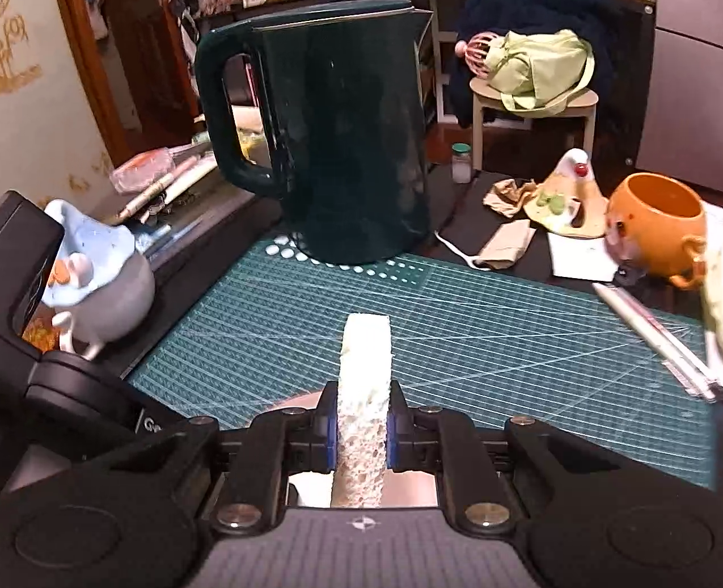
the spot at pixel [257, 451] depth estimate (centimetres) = 7.5
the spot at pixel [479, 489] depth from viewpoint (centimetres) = 6.2
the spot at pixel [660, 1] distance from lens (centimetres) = 89.0
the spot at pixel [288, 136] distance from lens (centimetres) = 33.9
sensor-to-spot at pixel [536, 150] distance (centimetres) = 155.6
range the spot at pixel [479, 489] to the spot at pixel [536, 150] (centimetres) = 176.2
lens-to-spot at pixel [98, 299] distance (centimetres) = 31.4
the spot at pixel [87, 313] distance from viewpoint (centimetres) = 31.3
